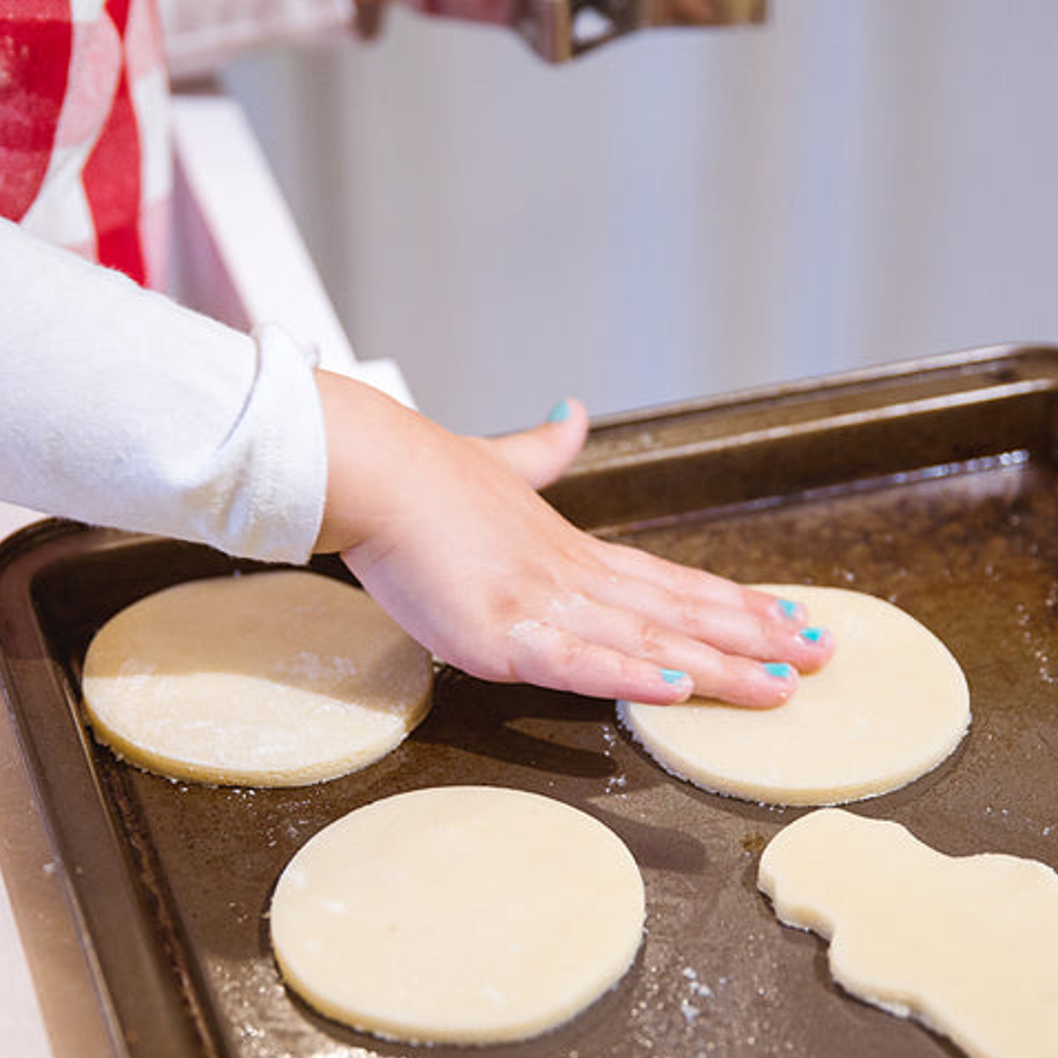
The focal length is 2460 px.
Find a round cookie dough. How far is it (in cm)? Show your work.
Pixel: (457, 915)
Edges: (271, 928), (642, 901)
Size in the image = √((642 − 271)² + (928 − 901)²) = 372 px
Real size ≈ 7.1 cm
Depth = focal length × real size / size in the image = 2460 × 7.1 / 372 = 47.0 cm
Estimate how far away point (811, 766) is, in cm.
50.6
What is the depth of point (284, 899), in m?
0.475
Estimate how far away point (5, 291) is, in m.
0.472
